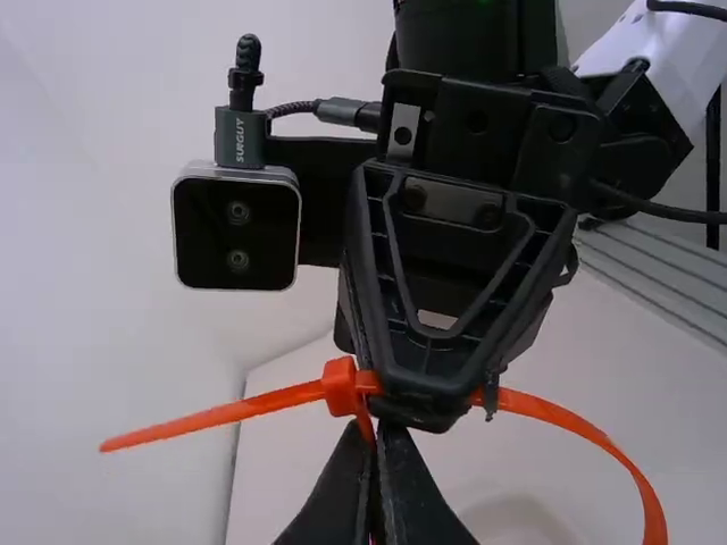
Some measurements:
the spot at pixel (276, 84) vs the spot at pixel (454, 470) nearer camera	The spot at pixel (454, 470).
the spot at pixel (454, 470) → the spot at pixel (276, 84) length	64.7 cm.
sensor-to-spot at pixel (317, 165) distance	15.8 cm.
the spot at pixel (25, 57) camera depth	66.0 cm.
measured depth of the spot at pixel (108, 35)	66.6 cm.
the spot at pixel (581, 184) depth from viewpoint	12.4 cm.
